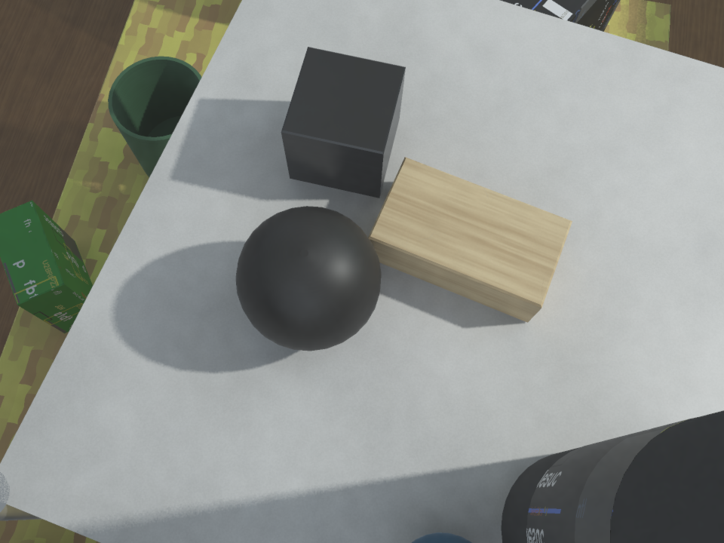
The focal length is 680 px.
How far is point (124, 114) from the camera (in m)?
0.556
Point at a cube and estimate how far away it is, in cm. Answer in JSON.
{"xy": [343, 121], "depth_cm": 26.7}
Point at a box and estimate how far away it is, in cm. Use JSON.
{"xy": [43, 265], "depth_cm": 48.6}
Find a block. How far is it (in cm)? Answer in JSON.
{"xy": [469, 240], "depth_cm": 27.0}
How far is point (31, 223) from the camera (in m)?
0.496
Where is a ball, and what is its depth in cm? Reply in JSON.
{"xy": [308, 278], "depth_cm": 23.2}
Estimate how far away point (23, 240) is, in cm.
49.2
